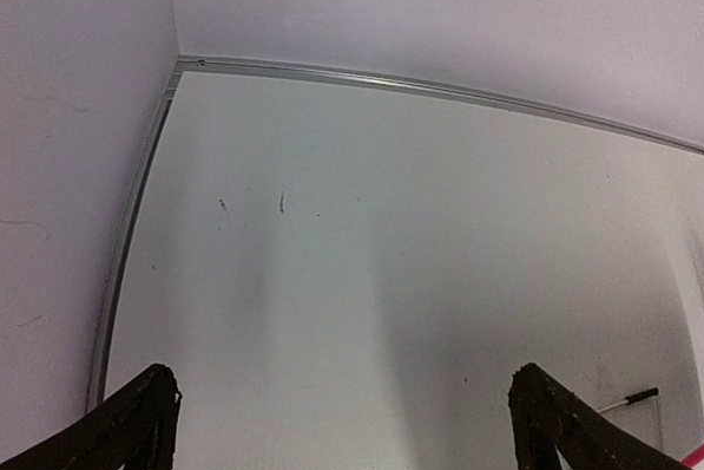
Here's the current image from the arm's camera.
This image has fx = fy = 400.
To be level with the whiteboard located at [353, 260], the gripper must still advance 0.269 metres.
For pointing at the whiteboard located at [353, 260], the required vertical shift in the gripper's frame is down.
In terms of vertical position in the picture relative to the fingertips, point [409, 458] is further down.
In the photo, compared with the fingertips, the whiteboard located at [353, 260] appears higher.
